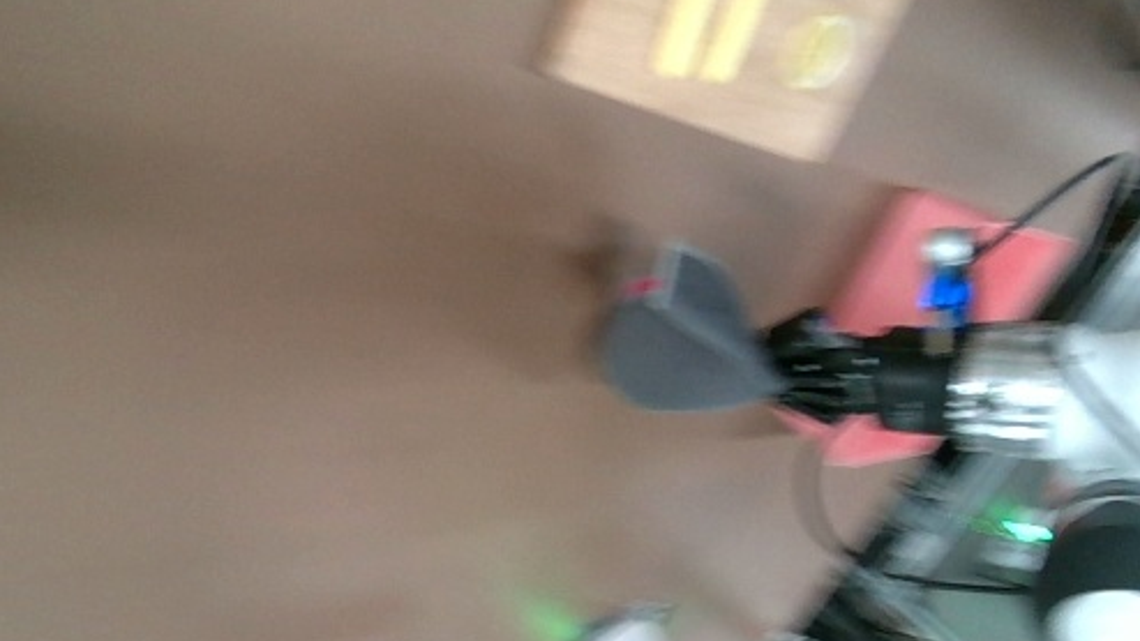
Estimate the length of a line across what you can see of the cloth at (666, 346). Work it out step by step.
Physical size ~ 12.0 cm
Edges: (602, 378), (744, 309)
Apparent size = sqrt((744 - 602)**2 + (378 - 309)**2) = 158 px
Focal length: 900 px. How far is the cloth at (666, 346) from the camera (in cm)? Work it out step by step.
Depth = focal length * physical size / apparent size = 900 * 12.0 / 158 = 68.4 cm
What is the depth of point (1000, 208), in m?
1.156
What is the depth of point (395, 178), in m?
0.567
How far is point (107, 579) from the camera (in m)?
0.622
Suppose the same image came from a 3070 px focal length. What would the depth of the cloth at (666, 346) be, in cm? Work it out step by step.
Depth = focal length * physical size / apparent size = 3070 * 12.0 / 158 = 233.2 cm
